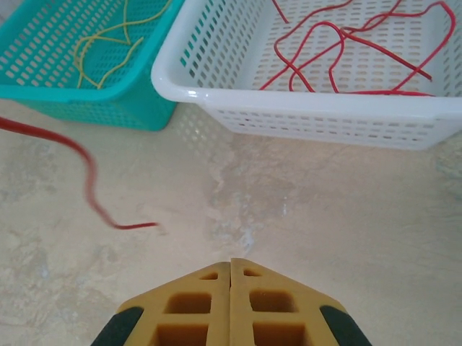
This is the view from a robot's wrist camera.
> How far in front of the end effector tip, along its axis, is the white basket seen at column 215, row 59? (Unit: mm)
Still 246 millimeters.
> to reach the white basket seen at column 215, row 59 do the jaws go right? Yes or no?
no
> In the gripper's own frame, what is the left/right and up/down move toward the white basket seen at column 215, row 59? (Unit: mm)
The gripper should go 18 millimeters left and 44 millimeters up.
